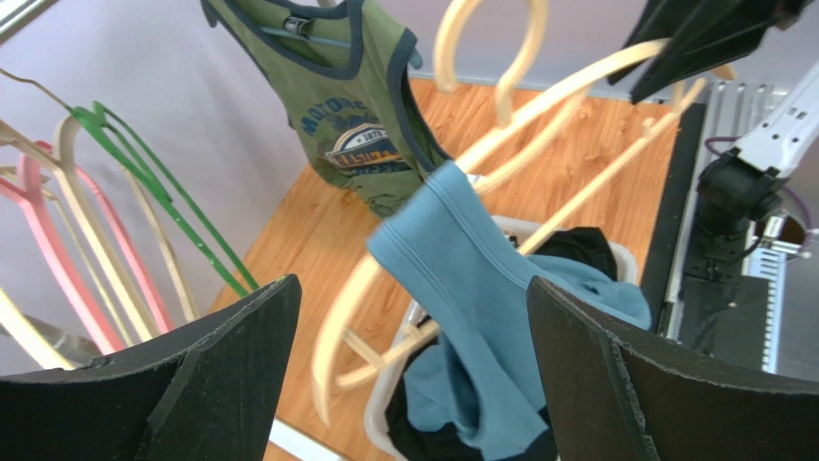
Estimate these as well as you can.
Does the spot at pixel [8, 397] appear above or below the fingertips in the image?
The spot at pixel [8, 397] appears below the fingertips in the image.
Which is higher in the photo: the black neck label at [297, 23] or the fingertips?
The black neck label at [297, 23] is higher in the photo.
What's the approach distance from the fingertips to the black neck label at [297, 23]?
It's 0.41 meters.
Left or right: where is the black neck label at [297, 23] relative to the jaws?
I'm going with left.
